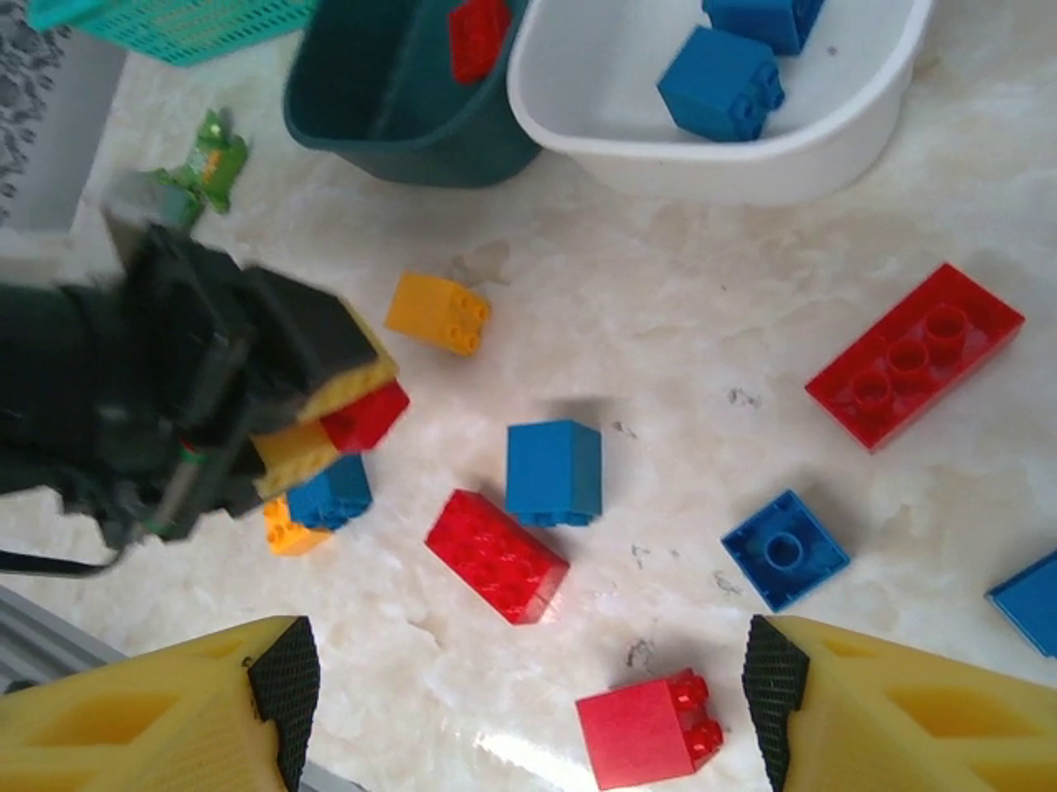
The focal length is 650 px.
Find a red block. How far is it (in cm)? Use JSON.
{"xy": [496, 553], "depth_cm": 28.7}
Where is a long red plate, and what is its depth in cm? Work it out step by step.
Location: (912, 355)
Endpoints: (841, 423), (988, 292)
Size in pixels = √((988 − 841)² + (423 − 292)²) = 197 px
Actual size ≈ 6.3 cm
Distance = focal length × actual size / size in pixels = 650 × 6.3 / 197 = 20.8 cm
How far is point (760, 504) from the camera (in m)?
0.257
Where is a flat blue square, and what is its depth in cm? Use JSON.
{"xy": [785, 548], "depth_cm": 22.9}
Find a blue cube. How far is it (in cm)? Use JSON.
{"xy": [554, 471], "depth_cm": 27.1}
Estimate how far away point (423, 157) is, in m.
0.319
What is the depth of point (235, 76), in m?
0.543
